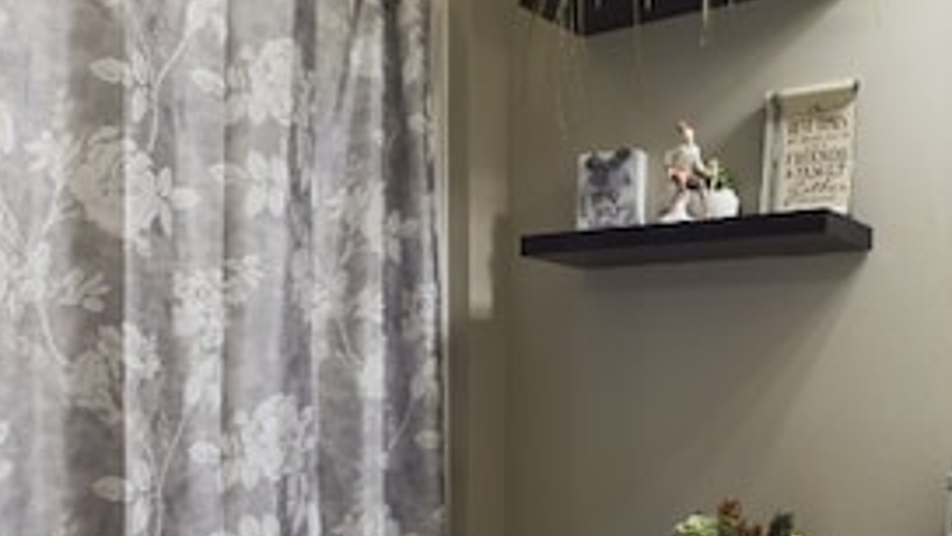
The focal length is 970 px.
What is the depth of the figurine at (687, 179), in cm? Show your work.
Endpoints: (688, 123), (683, 221)
True span ~ 16.7 cm
Span in pixels = sqrt((688 - 683)**2 + (221 - 123)**2) = 98 px
Distance from the camera = focal length * true span / span in pixels = 970 * 16.7 / 98 = 165.3 cm
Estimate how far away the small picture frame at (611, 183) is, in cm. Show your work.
Endpoints: (611, 148), (611, 228)
True span ~ 14.4 cm
Span in pixels = 228 - 148 = 80 px
Distance from the camera = focal length * true span / span in pixels = 970 * 14.4 / 80 = 174.6 cm
